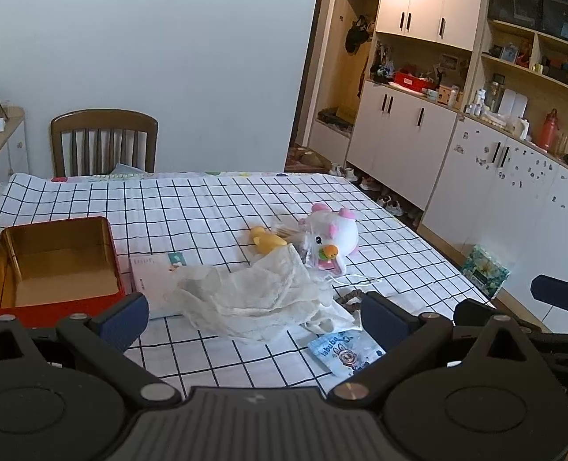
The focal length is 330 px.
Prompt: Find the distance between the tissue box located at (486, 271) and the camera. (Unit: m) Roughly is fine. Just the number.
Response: 1.9

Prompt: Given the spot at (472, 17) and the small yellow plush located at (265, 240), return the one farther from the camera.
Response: spot at (472, 17)

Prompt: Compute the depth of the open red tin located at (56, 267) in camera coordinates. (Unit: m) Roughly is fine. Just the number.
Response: 0.4

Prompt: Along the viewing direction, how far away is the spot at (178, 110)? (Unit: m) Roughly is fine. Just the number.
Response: 1.3

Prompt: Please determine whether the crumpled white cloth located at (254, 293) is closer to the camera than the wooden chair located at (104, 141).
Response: yes

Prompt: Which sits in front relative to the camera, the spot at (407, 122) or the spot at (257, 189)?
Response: spot at (257, 189)

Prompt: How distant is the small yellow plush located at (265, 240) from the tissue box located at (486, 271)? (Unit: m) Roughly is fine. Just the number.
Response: 1.9

